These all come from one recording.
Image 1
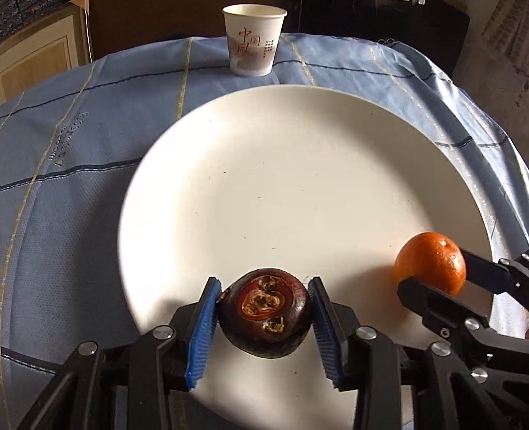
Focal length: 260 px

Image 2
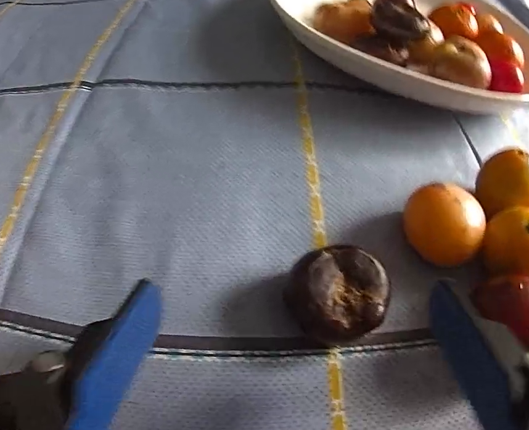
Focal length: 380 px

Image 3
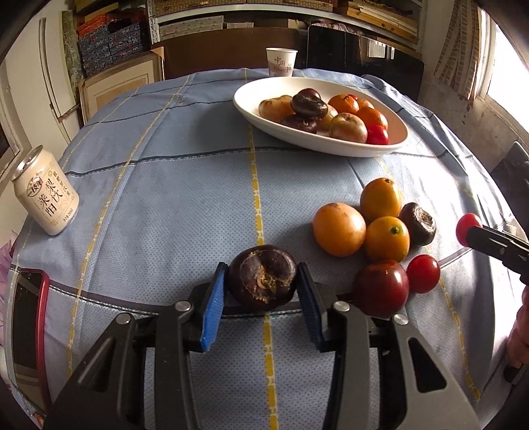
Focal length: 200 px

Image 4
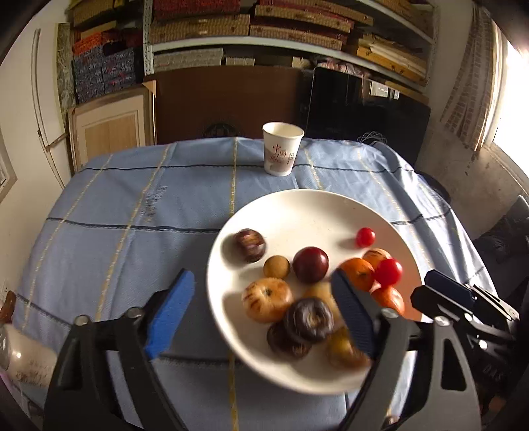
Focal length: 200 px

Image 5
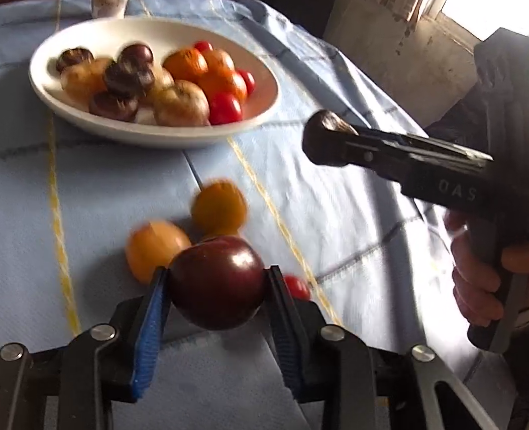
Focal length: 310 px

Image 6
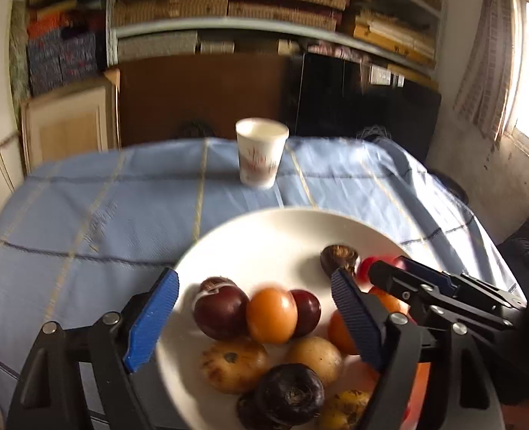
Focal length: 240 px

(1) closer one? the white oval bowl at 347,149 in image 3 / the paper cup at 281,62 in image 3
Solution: white oval bowl
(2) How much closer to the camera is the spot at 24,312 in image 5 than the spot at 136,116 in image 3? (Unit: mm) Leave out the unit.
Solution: 172
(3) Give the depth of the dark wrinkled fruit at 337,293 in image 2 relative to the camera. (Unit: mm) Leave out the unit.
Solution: 134
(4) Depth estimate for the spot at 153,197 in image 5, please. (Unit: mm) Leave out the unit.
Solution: 208
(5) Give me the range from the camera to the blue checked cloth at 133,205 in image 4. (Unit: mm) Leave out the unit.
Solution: 285
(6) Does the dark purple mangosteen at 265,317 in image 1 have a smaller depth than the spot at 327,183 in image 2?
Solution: Yep
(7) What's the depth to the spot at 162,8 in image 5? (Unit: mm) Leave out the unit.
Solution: 449
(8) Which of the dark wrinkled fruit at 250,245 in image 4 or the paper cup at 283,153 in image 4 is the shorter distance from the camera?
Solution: dark wrinkled fruit
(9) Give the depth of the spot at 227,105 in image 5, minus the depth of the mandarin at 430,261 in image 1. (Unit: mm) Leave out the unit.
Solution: 126
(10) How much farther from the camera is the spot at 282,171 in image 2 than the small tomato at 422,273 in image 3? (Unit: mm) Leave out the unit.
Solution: 87
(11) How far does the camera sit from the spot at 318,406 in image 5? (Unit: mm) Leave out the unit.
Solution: 157
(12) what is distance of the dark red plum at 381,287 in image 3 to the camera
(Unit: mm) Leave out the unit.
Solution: 96
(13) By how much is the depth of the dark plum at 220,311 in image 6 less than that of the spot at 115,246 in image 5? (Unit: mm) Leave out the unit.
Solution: 38
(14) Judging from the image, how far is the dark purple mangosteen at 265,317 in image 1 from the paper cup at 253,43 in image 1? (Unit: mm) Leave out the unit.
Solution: 274
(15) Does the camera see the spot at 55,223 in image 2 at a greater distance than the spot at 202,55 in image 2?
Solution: Nope
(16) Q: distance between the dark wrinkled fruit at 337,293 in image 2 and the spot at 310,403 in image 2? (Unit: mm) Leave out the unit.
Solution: 43
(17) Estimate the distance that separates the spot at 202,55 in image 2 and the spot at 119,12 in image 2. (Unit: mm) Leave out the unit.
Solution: 127
